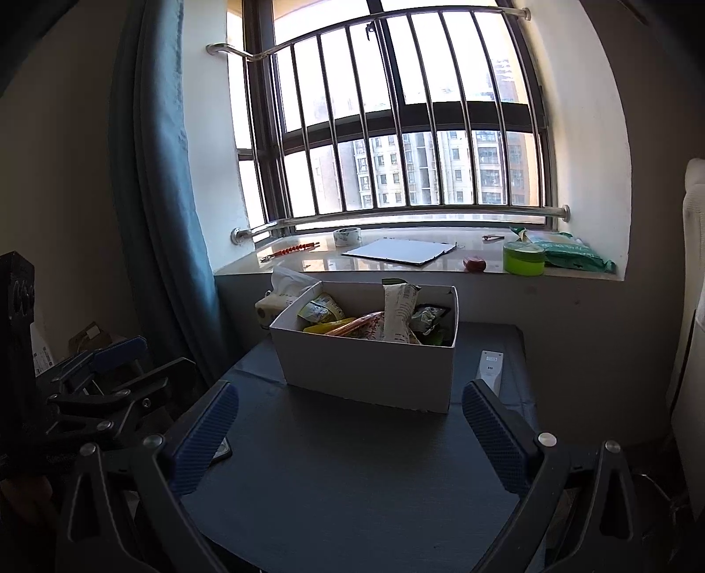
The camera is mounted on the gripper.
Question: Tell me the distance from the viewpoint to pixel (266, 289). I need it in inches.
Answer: roughly 29.5 in

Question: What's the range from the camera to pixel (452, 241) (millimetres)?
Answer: roughly 786 mm

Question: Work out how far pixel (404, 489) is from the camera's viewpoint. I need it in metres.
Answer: roughly 0.259 m

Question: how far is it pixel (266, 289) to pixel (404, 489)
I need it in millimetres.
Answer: roughly 631 mm

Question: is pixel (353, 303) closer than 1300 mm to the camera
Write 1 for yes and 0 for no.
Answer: 1

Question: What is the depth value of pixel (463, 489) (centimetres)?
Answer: roughly 23.9 cm

